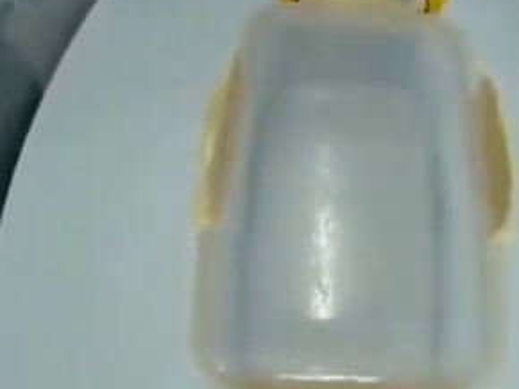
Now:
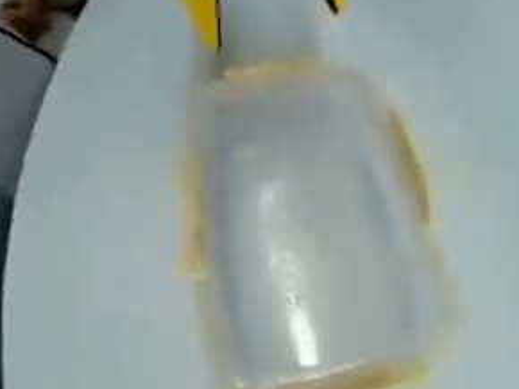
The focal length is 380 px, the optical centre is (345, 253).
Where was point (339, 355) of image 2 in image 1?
[350, 363]
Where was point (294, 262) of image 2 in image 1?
[327, 237]
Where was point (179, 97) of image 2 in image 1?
[241, 20]
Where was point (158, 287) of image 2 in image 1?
[161, 228]
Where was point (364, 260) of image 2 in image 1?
[410, 256]
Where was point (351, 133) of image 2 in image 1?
[430, 103]
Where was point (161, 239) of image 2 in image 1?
[180, 173]
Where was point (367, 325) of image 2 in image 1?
[394, 334]
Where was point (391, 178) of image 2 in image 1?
[464, 166]
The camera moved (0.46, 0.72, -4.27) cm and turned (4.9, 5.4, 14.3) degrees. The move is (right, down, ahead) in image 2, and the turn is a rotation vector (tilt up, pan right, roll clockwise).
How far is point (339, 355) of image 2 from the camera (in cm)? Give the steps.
In image 1: (350, 363)
Lens distortion: small
With the camera's turn undone = (350, 363) rotated by (-4.9, -5.4, -14.3) degrees = (346, 399)
Parallax in y = 399 − 355 = 44 px
Pixels from centre = 399 − 253 = 146 px
Depth = (focal length × move down − pixels from centre × move ahead) / parallax = (380 × 0.72 − 146 × (-4.27)) / 44 = (273.6 − (-623.42)) / 44 = 897.02 / 44 = 20.4 cm
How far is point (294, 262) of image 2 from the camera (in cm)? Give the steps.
In image 1: (327, 237)
Lens distortion: small
With the camera's turn undone = (327, 237) rotated by (-4.9, -5.4, -14.3) degrees = (292, 279)
Parallax in y = 279 − 262 = 17 px
Pixels from centre = 279 − 253 = 26 px
Depth = (focal length × move down − pixels from centre × move ahead) / parallax = (380 × 0.72 − 26 × (-4.27)) / 17 = (273.6 − (-111.02)) / 17 = 384.62 / 17 = 22.6 cm
